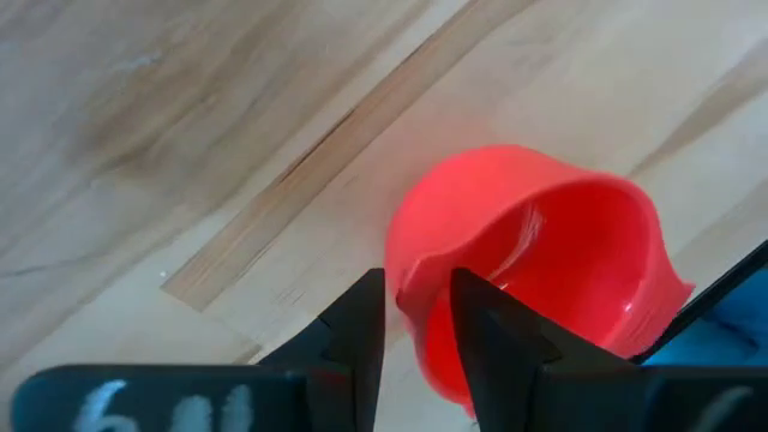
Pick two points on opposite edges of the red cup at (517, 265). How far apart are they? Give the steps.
True size ~ 7.7 cm
Opposite edges: (404, 312), (654, 210)
Size in pixels = sqrt((654 - 404)**2 + (312 - 210)**2) = 270 px
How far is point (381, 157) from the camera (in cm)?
12.8
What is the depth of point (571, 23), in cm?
12.8
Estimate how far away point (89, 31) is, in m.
0.090
